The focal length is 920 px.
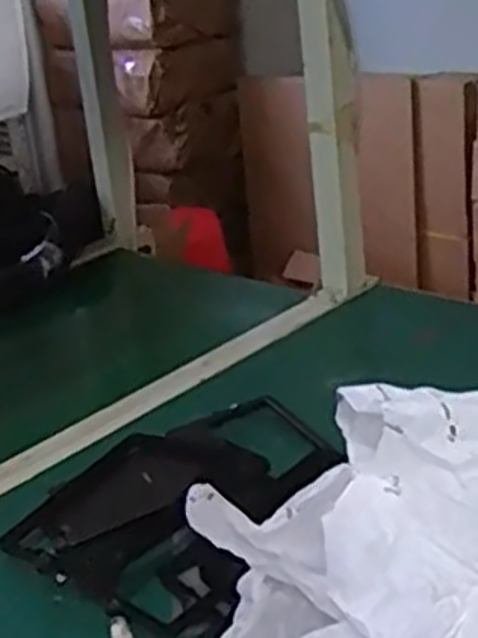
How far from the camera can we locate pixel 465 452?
46.9 centimetres

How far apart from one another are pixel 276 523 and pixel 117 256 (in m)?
0.988

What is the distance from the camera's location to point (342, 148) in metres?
1.080

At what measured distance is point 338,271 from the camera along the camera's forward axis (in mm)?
1152

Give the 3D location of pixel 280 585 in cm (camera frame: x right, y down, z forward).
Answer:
(2.5, 16.4, 59.0)

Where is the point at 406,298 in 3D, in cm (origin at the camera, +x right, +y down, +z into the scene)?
(20.5, -2.6, 114.1)

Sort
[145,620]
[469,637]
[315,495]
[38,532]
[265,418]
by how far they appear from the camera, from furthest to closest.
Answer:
[265,418]
[38,532]
[145,620]
[315,495]
[469,637]

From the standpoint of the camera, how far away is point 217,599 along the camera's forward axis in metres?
0.631

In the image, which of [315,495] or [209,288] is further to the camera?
[209,288]

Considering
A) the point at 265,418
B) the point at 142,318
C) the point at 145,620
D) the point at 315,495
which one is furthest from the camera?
the point at 142,318

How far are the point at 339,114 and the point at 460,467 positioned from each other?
0.660 m

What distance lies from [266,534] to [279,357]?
0.538 m

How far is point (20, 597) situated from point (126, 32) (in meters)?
2.077

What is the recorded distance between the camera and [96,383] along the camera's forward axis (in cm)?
147.1

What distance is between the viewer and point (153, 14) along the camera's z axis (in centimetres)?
249.8

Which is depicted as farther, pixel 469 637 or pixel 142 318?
pixel 142 318

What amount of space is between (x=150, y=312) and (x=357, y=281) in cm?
47.1

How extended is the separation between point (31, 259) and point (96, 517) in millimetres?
637

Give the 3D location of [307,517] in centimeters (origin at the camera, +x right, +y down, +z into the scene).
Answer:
(3.8, 11.0, 53.0)

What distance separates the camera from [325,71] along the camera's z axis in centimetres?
103.4

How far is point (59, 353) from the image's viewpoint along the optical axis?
141.6cm

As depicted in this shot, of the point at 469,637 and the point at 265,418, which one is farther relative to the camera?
the point at 265,418

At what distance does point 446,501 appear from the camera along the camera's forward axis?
18.36 inches
